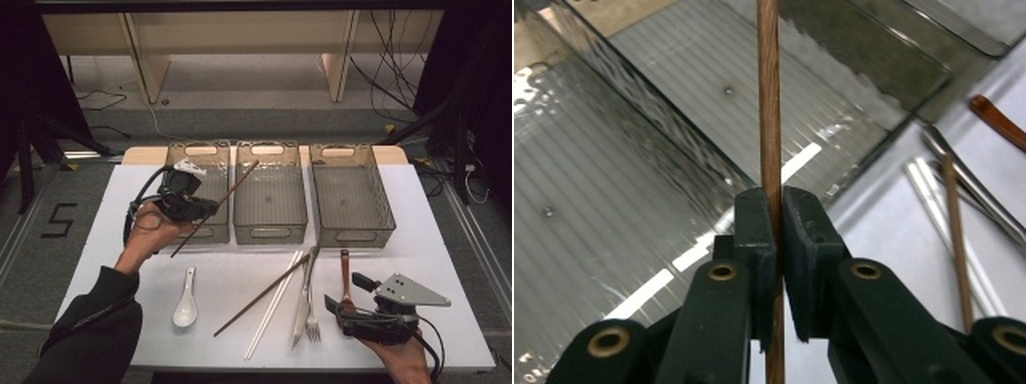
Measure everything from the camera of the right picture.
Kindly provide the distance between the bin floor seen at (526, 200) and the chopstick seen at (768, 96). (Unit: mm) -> 221 mm.
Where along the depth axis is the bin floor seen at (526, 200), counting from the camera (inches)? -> 9.1 in.
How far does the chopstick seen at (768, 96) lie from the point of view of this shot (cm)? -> 9.7 cm.
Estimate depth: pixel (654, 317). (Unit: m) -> 0.212 m.
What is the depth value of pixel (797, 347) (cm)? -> 22.0 cm.
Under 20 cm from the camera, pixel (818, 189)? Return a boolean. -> False
